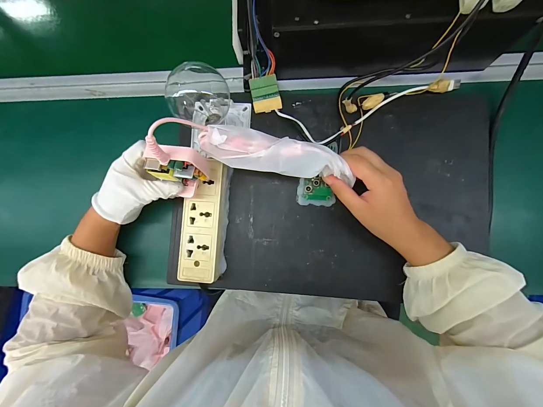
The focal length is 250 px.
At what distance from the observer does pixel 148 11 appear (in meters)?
0.859

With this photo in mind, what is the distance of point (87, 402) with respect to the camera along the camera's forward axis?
9.60 inches

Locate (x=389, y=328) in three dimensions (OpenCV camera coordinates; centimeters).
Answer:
(17.6, 18.6, 37.3)

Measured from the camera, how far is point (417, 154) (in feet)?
1.184

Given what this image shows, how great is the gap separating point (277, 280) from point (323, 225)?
102 mm

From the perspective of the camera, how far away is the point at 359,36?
0.388m

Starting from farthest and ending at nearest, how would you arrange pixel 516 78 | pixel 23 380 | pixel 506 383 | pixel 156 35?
pixel 156 35 > pixel 516 78 > pixel 23 380 > pixel 506 383

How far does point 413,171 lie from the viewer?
0.361 metres

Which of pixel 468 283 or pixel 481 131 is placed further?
pixel 481 131

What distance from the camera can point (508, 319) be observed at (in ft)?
0.864

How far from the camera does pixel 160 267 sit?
14.73 inches

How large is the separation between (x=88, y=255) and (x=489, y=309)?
1.535ft

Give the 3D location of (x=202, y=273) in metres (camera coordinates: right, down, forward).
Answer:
(-0.093, 0.094, 0.336)

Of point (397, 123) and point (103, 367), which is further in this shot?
point (397, 123)

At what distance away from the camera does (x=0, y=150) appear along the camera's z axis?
43.6 cm

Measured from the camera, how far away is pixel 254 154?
0.972 feet

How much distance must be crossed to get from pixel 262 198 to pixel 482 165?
306 millimetres

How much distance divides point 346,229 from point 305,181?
0.089m

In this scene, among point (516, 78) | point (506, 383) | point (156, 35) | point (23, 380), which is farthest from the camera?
point (156, 35)

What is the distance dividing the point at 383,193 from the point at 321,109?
16.8cm

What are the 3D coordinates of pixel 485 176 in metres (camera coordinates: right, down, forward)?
(0.292, -0.037, 0.341)

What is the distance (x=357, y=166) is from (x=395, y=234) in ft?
0.297

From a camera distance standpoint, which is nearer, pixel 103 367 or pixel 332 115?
pixel 103 367
